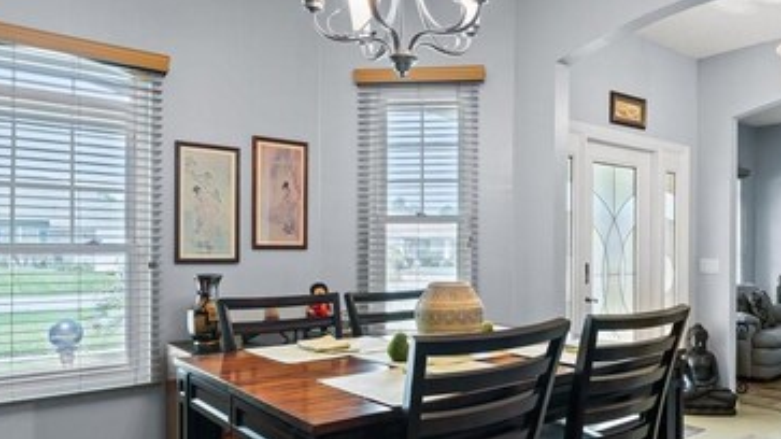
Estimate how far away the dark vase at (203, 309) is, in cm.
309.2
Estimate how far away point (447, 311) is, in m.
1.978
